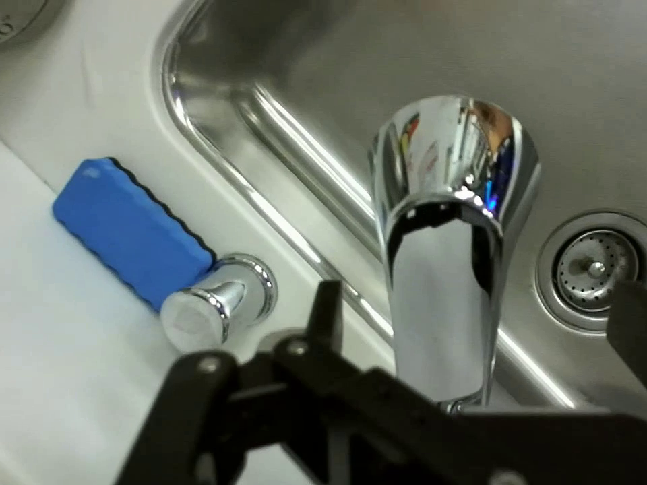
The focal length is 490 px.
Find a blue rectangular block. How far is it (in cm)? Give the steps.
Pixel: (109, 211)
Opposite edges: (103, 261), (158, 201)
Size in the image = sqrt((158 - 103)**2 + (261 - 201)**2) = 81 px
Physical size ~ 5.7 cm
Distance = focal length * physical size / size in the image = 490 * 5.7 / 81 = 34.5 cm
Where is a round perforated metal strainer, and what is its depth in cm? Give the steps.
Pixel: (597, 260)
Opposite edges: (564, 301), (625, 236)
Size in the image = sqrt((625 - 564)**2 + (301 - 236)**2) = 89 px
Physical size ~ 7.9 cm
Distance = focal length * physical size / size in the image = 490 * 7.9 / 89 = 43.5 cm
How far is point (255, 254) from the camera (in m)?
0.336
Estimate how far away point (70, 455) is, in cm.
25.3
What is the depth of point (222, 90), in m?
0.410
